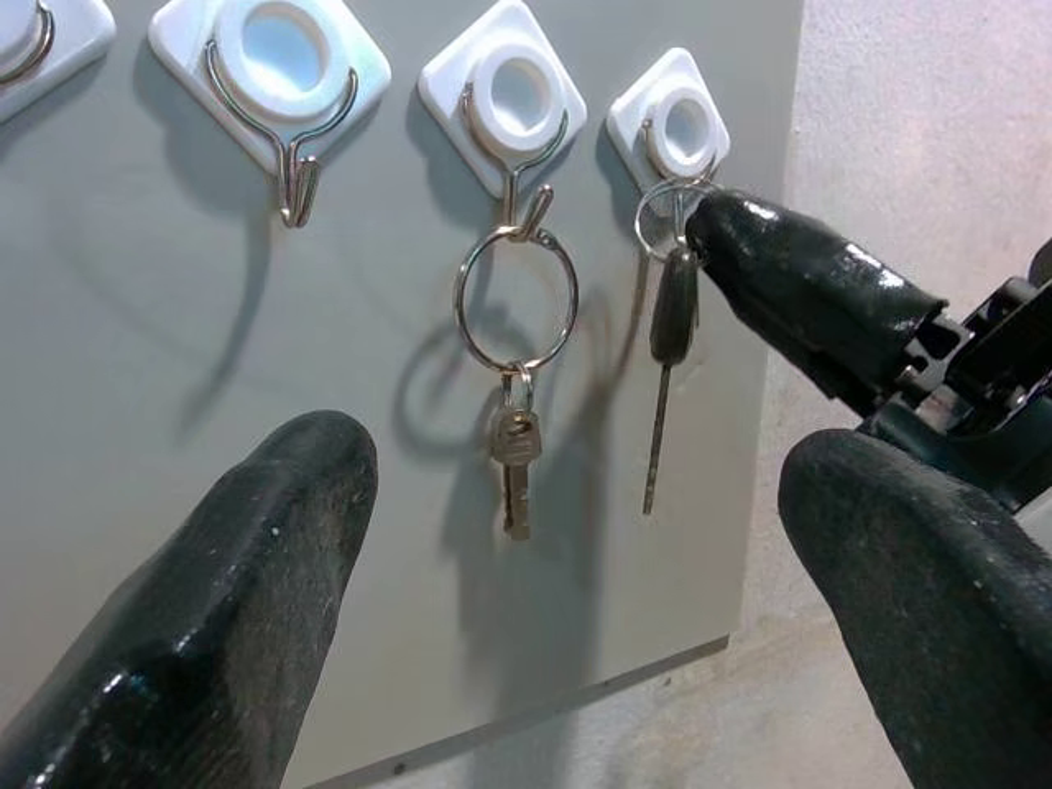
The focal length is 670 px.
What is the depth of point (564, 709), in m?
0.254
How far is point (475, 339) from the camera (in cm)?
20.1
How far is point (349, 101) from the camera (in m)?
0.164
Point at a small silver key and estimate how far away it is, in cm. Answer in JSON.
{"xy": [516, 426], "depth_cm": 20.3}
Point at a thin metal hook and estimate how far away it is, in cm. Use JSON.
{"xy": [298, 173], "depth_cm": 16.5}
